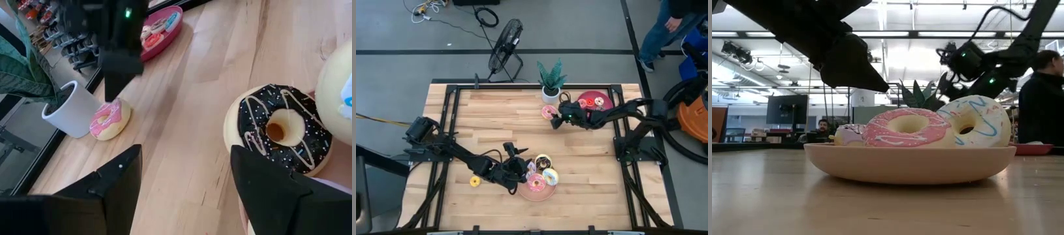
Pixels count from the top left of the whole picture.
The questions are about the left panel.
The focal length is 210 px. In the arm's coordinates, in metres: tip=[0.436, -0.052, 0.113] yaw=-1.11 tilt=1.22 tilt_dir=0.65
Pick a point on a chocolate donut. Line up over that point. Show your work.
Chocolate donut: at (281, 127)
Where the gripper would land: (245, 230)
Gap right in the image ≈ 0.057 m
Gap up in the image ≈ 0.054 m
Image right, in the arm's axes = (cos(yaw), sin(yaw)) = (cos(-1.11), sin(-1.11)) = (0.445, -0.896)
Image up, in the arm's axes = (-sin(yaw), cos(yaw)) = (0.896, 0.445)
Move = gap right * image right + gap up * image up = 0.057 * (0.445, -0.896) + 0.054 * (0.896, 0.445) = (0.074, -0.027) m
Target = tip + move = (0.436, -0.052) + (0.074, -0.027) = (0.510, -0.079) m
Distance to move = sqrt(0.074^2 + (-0.027)^2) = 0.079 m
Already lined up (within 0.02 m)? 0.079 >= 0.02, so no
